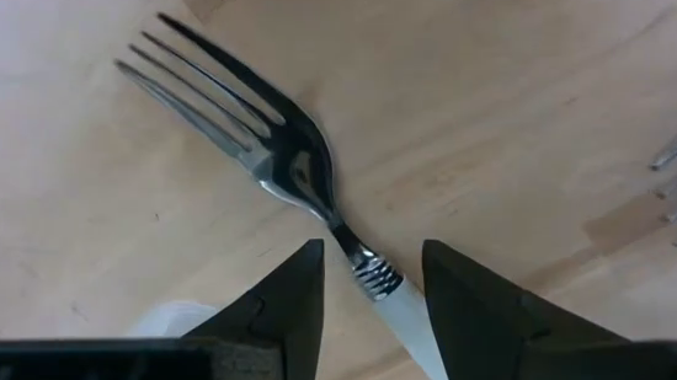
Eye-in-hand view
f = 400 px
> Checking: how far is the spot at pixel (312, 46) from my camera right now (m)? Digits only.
0.095
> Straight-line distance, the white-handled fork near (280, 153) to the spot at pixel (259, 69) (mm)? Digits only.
22
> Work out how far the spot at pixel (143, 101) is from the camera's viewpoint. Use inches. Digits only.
4.2
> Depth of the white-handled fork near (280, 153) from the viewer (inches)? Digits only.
4.1
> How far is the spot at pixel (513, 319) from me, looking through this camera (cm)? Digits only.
6.4
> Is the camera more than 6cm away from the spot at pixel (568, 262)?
yes
